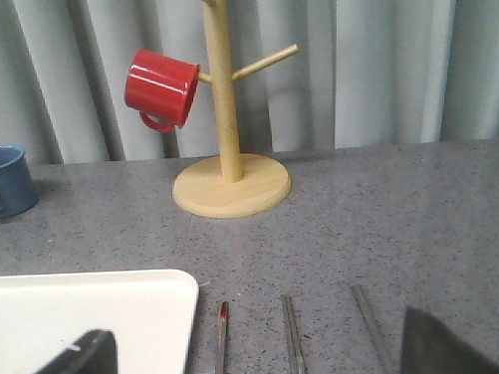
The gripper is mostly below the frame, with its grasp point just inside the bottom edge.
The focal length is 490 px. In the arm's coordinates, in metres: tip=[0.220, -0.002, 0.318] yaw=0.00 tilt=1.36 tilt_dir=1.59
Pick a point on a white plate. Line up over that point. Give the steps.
White plate: at (7, 323)
Going straight down, the gripper lands: below the picture
Gap right in the picture ≈ -0.243 m
Gap up in the picture ≈ 0.236 m
Picture right, in the arm's axes = (cos(yaw), sin(yaw)) = (cos(0.00), sin(0.00)) = (1.000, 0.000)
Picture up, in the arm's axes = (-sin(yaw), cos(yaw)) = (0.000, 1.000)
Move = gap right × picture right + gap up × picture up = -0.243 × (1.000, 0.000) + 0.236 × (0.000, 1.000) = (-0.243, 0.236) m
New position = tip + move = (0.220, -0.002) + (-0.243, 0.236) = (-0.023, 0.234) m
Distance to move = √((-0.243)² + 0.236²) = 0.339 m
Lined up before the move (within 0.02 m)? 0.339 ≥ 0.02, so no
